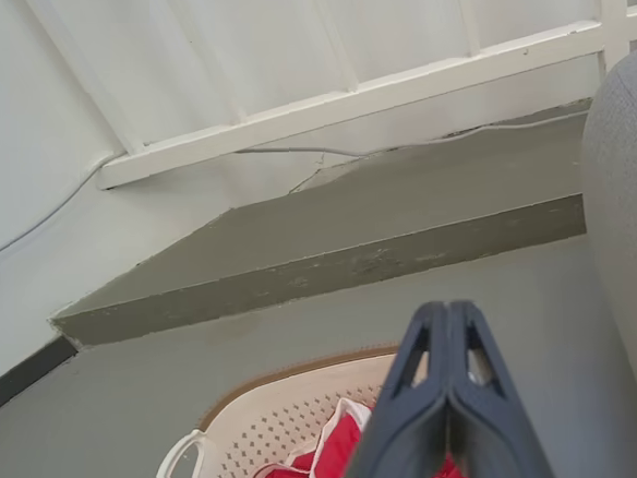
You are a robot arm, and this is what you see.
Give the 3D distance separating the spot at (112, 147) and the spot at (600, 334).
84.0 centimetres
The spot at (526, 308) and the spot at (112, 147): which of them is farther from the lens?
the spot at (112, 147)
Would the spot at (600, 334) be more than 30 centimetres from the camera in this shot? True or false?
true
what is the distance from camera to the spot at (464, 116) minus the distance to the spot at (303, 384)
48.3 centimetres
Which is the more faraway one, the spot at (112, 397) or the spot at (244, 216)?
the spot at (244, 216)
Judging from the image, how far is the spot at (244, 216) from the spot at (464, 116)?
47.3 centimetres
